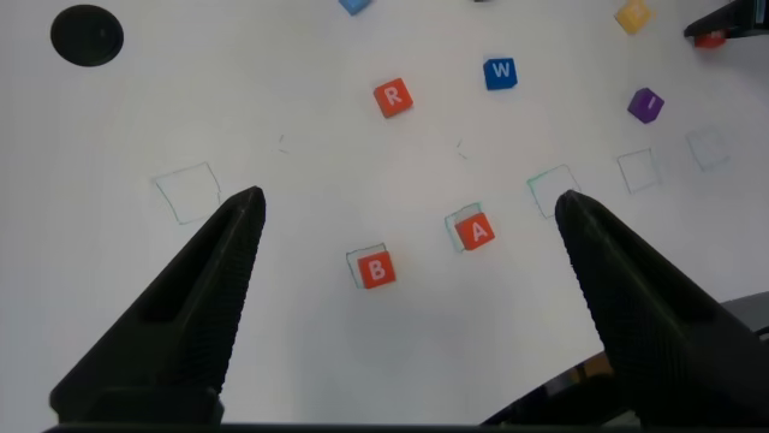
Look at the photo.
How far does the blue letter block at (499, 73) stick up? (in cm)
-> 1.7 cm.
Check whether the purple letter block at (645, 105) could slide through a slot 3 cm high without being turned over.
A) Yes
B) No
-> A
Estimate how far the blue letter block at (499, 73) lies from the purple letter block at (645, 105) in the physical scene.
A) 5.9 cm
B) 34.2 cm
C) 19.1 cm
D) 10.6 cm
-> C
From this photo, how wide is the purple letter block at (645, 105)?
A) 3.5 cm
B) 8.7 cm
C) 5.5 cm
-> A
